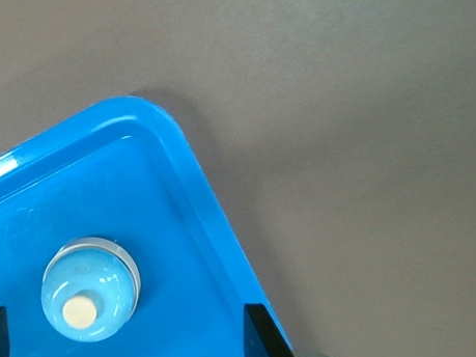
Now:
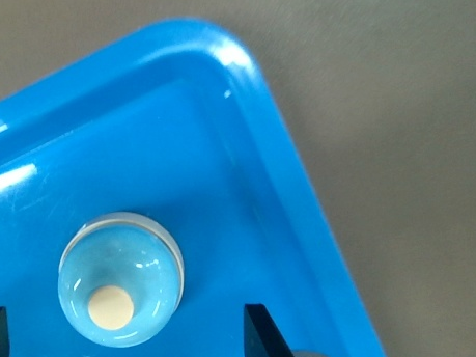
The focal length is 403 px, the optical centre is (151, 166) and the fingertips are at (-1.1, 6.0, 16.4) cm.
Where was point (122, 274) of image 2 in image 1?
[88, 286]
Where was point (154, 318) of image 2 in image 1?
[114, 317]
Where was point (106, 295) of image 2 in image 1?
[75, 303]
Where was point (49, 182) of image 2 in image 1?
[33, 215]
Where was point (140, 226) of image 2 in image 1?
[103, 249]
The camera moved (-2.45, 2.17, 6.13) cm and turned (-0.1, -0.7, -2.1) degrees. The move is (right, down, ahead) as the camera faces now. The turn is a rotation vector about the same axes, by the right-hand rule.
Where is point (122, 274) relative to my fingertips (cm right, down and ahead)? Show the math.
Match in image 1: (88, 286)
Lens distortion: small
Without the rotation = (88, 286) rotated by (0.1, 0.7, 2.1) degrees = (89, 283)
Parallax in x = 89 - 122 = -33 px
Pixels from centre = 89 - 151 = -62 px
Depth = (focal length × move right - pixels from centre × move ahead) / parallax = (403 × (-2.45) - (-62) × 6.13) / (-33) = (-987.35 - (-380.06)) / (-33) = -607.29 / (-33) = 18.4 cm
Right of the camera = (x - centre x) × depth / focal length = (122 - 151) × 18.4 / 403 = -1.3 cm
Down from the camera = (y - centre y) × depth / focal length = (274 - 166) × 18.4 / 403 = 4.9 cm
Offset = (right, down, depth) - fingertips = (-1.3, 4.9, 18.4) - (-1.1, 6.0, 16.4) = (-0.2, -1.1, 2.0) cm
Would the fingertips close on that exact spot? no
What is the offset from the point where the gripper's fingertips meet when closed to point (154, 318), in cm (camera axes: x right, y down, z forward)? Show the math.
Match in image 1: (114, 317)
Lens distortion: small
Without the rotation = (114, 317) rotated by (0.1, 0.7, 2.1) degrees = (113, 315)
Parallax in x = 113 - 154 = -41 px
Pixels from centre = 113 - 151 = -38 px
Depth = (focal length × move right - pixels from centre × move ahead) / parallax = (403 × (-2.45) - (-38) × 6.13) / (-41) = (-987.35 - (-232.94)) / (-41) = -754.41 / (-41) = 18.4 cm
Right of the camera = (x - centre x) × depth / focal length = (154 - 151) × 18.4 / 403 = 0.1 cm
Down from the camera = (y - centre y) × depth / focal length = (318 - 166) × 18.4 / 403 = 6.9 cm
Offset = (right, down, depth) - fingertips = (0.1, 6.9, 18.4) - (-1.1, 6.0, 16.4) = (1.2, 0.9, 2.0) cm
Would the fingertips close on that exact spot? no
